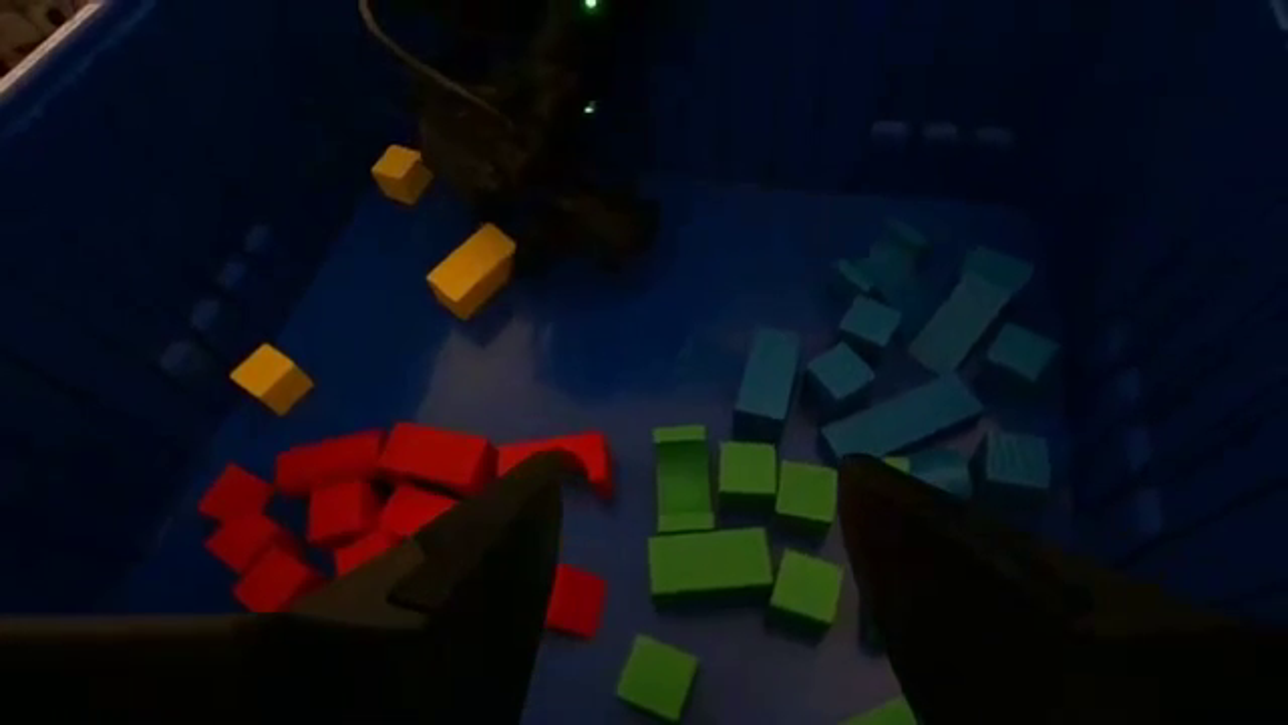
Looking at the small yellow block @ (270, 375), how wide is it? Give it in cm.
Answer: Something like 4.0 cm.
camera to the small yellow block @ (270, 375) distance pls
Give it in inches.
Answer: 16.1 in or so.
